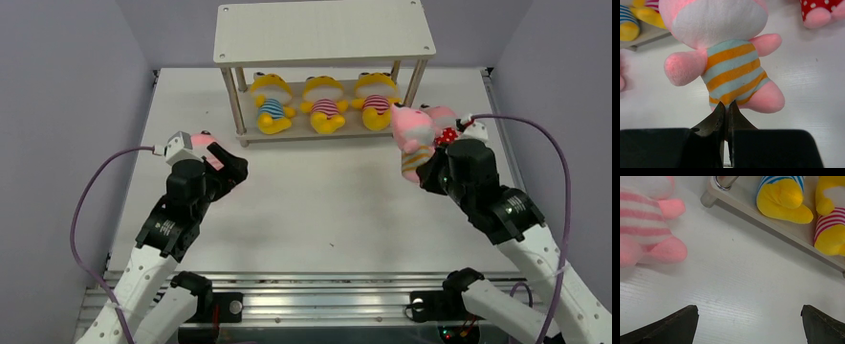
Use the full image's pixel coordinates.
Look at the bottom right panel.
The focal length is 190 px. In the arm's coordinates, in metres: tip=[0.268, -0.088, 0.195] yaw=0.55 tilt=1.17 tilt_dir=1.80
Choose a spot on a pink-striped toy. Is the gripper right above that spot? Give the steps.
Pink-striped toy: pixel (636, 222)
Where the gripper would land: (684, 315)
Gap right in the picture ≈ -0.077 m
Gap up in the picture ≈ 0.104 m
Picture right, in the arm's axes = (cos(yaw), sin(yaw)) = (cos(0.55), sin(0.55)) = (0.853, 0.523)
Picture up, in the arm's axes = (-sin(yaw), cos(yaw)) = (-0.523, 0.853)
Move = gap right · picture right + gap up · picture up = -0.077 · (0.853, 0.523) + 0.104 · (-0.523, 0.853) = (-0.120, 0.048) m
Target = tip + move = (0.268, -0.088) + (-0.120, 0.048) = (0.148, -0.040) m
Distance to move = √((-0.120)² + 0.048²) = 0.129 m
Lined up (within 0.02 m)? 0.129 ≥ 0.02, so no
